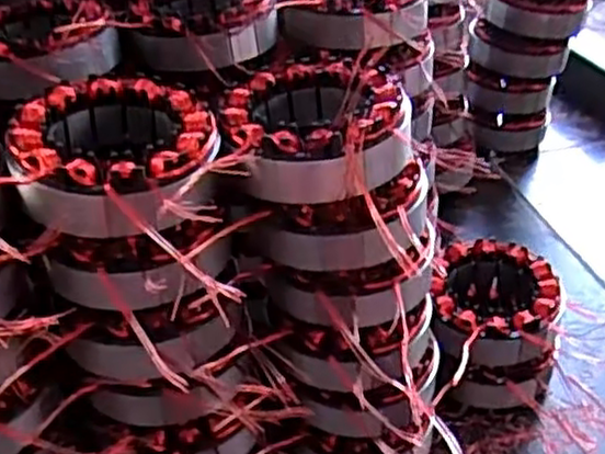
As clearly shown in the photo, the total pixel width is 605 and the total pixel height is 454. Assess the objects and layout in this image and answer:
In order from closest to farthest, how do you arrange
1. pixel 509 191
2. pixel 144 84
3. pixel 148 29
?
pixel 144 84 < pixel 148 29 < pixel 509 191

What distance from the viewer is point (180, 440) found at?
401 millimetres

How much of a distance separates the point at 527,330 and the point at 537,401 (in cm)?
5.3

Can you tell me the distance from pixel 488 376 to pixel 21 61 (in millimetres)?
321

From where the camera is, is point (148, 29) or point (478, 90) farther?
point (478, 90)

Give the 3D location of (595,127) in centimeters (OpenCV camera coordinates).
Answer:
(29.3, -9.9, 79.4)

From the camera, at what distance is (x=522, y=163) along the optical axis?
762 mm

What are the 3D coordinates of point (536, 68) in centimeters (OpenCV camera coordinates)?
(20.3, -13.7, 68.8)

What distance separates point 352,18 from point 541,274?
0.20 metres

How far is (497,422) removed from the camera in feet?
1.63

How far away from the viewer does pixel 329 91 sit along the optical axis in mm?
398

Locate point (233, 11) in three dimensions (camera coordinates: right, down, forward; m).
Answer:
(-0.039, -0.122, 0.455)

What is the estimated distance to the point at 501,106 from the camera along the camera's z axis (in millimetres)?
713

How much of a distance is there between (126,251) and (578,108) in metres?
0.61

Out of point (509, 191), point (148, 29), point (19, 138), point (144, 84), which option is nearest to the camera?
point (19, 138)

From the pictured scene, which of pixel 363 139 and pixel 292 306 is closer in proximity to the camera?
pixel 363 139

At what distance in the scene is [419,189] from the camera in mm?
375

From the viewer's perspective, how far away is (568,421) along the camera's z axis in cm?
49.4

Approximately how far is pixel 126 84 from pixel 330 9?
0.485 feet

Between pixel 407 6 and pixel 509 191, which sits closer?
pixel 407 6

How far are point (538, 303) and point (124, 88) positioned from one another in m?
0.27

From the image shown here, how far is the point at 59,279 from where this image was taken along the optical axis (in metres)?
0.35

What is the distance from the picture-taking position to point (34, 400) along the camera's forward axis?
380 millimetres
